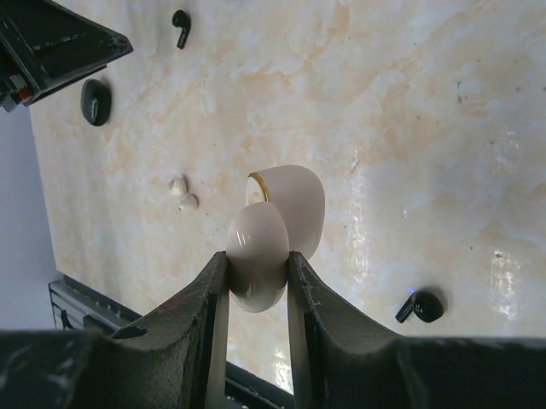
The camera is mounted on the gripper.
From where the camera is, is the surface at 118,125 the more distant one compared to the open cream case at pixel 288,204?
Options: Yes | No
Yes
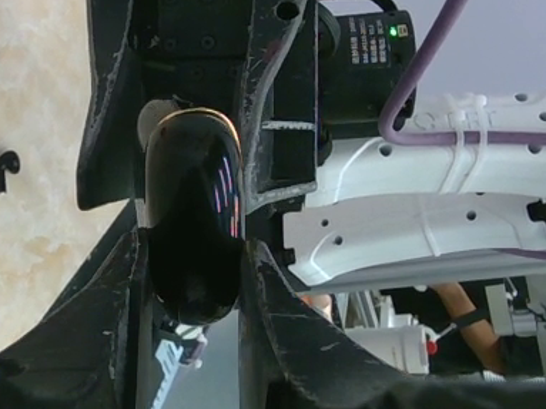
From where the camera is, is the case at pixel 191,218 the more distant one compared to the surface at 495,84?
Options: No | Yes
No
